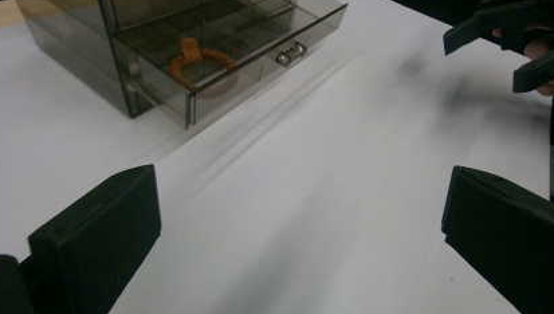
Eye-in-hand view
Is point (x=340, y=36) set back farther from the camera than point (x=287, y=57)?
yep
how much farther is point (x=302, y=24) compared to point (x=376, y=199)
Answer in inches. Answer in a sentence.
The front-to-back separation from point (x=376, y=199) back to point (x=302, y=24) is 4.5 inches.
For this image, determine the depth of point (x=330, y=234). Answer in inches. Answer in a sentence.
Relative to the camera, point (x=330, y=234) sits at a depth of 8.1 inches.
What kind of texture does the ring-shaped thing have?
A braided or twisted look
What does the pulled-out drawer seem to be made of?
Tinted transparent plastic
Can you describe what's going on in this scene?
A smoky, see-through box with an open drawer sits on a white surface, and an orange ring-shaped item lies in the drawer. Dark gripper jaws reach in from the left and right edges. Another dark gripper-like device is visible in the top right corner, with what looks like part of a hand beside it.
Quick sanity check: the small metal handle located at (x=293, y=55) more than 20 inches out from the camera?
nope
